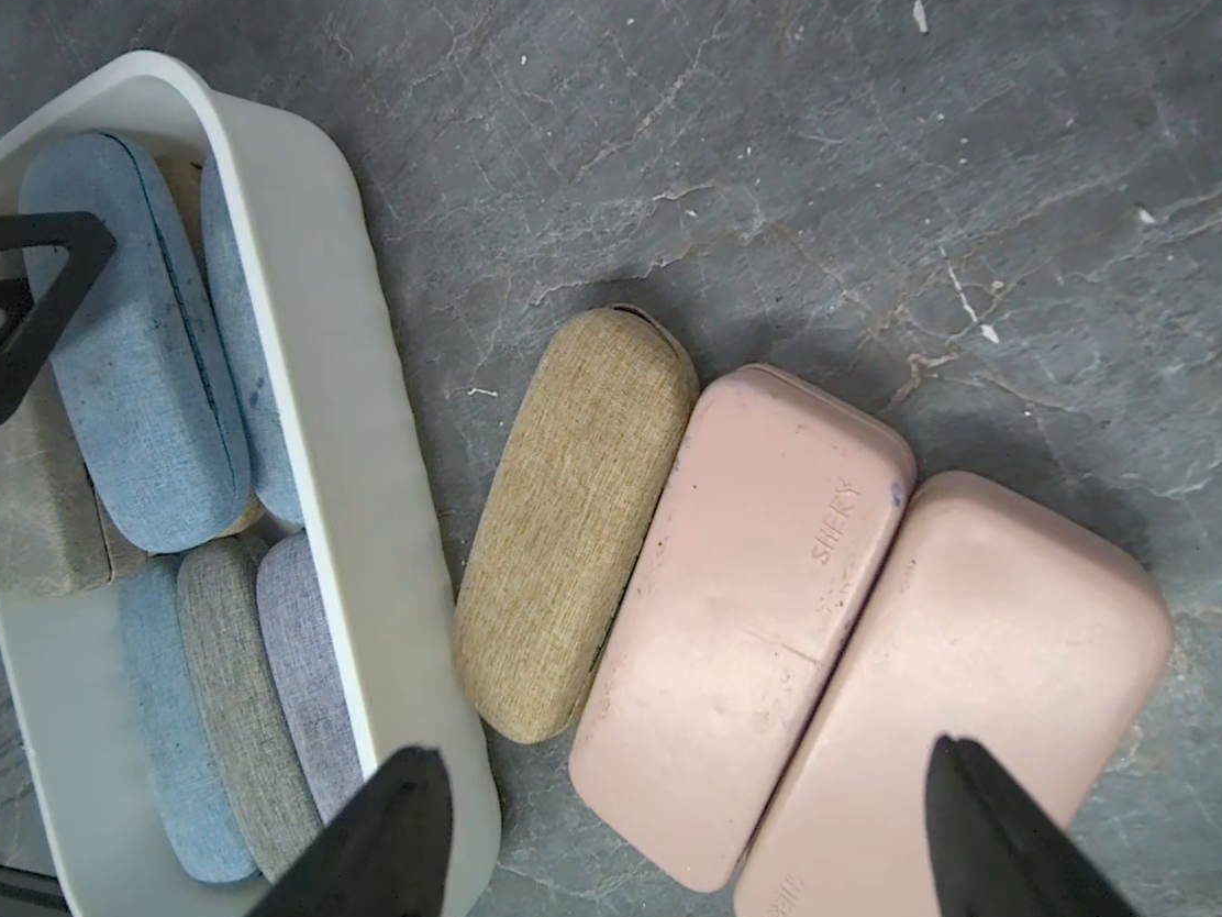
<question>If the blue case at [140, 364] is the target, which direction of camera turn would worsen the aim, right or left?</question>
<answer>right</answer>
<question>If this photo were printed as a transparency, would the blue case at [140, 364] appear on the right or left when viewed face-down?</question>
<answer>right</answer>
